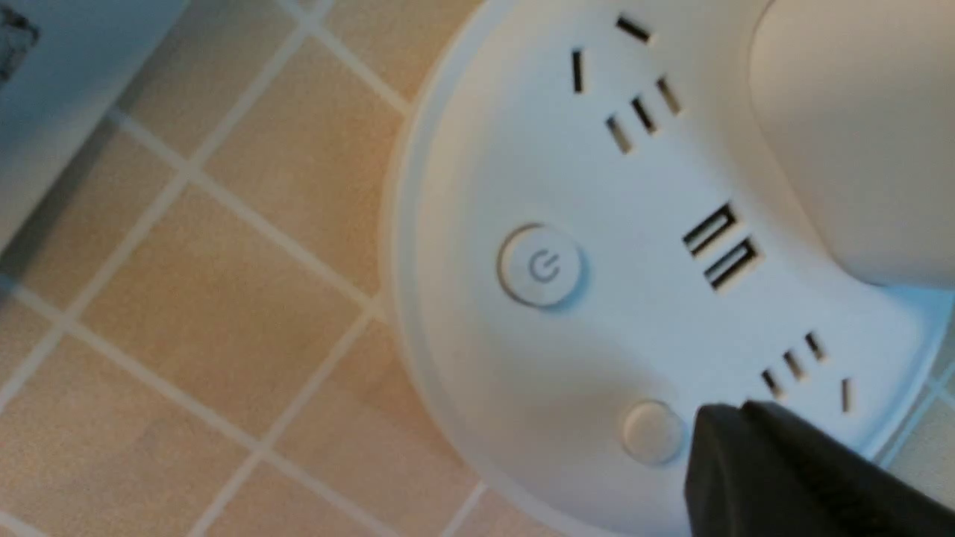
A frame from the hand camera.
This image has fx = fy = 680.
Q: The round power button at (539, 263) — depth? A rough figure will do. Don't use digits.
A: five inches
